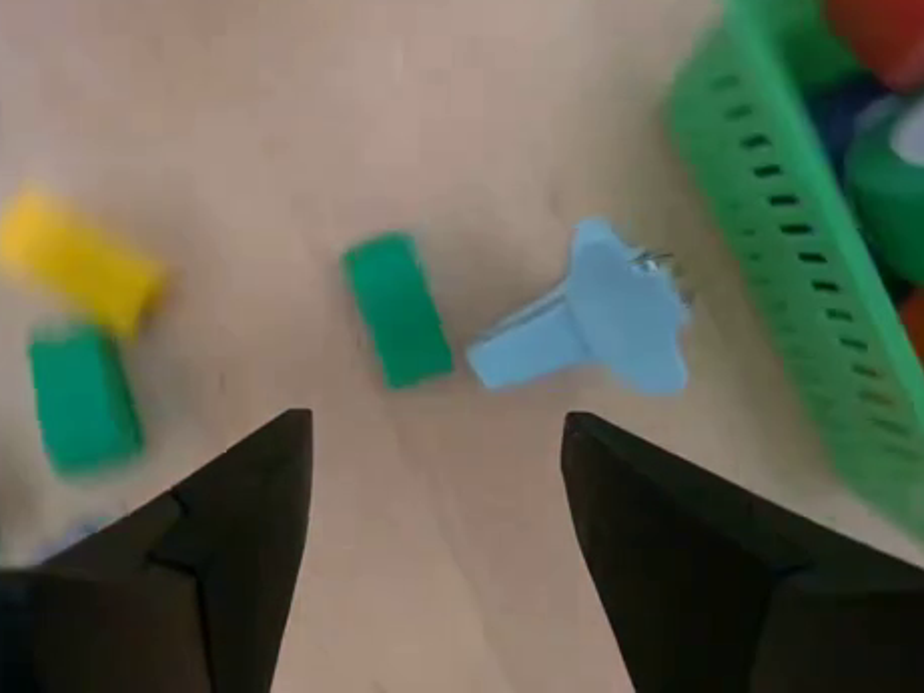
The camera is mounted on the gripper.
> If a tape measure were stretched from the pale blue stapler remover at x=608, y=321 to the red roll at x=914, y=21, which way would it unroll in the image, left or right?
Right
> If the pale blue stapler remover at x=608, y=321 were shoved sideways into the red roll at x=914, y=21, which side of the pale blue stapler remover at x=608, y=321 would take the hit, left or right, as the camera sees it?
Right
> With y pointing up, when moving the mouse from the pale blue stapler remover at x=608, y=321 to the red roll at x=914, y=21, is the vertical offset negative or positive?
Positive
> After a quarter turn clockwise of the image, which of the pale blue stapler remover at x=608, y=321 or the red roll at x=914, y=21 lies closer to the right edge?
The red roll
